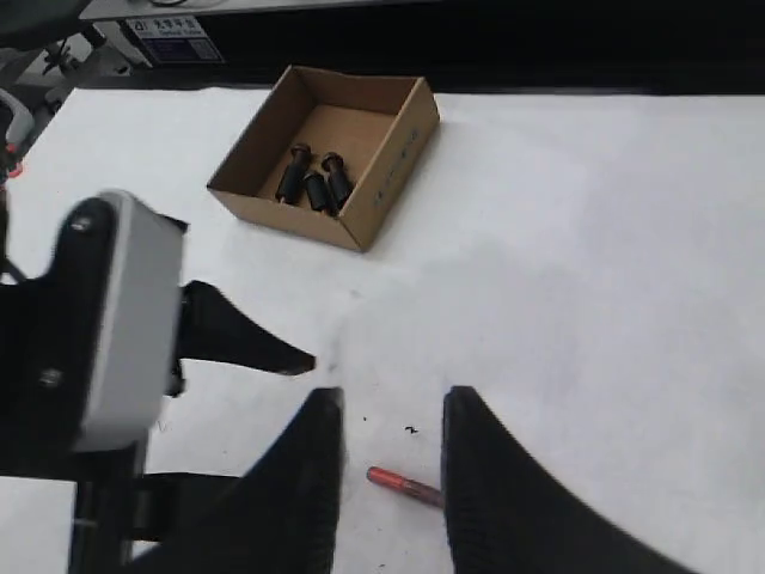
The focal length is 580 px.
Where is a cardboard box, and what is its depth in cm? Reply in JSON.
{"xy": [395, 162], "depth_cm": 48.1}
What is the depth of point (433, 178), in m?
0.50
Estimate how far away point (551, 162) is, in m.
0.47
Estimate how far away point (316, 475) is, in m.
0.08
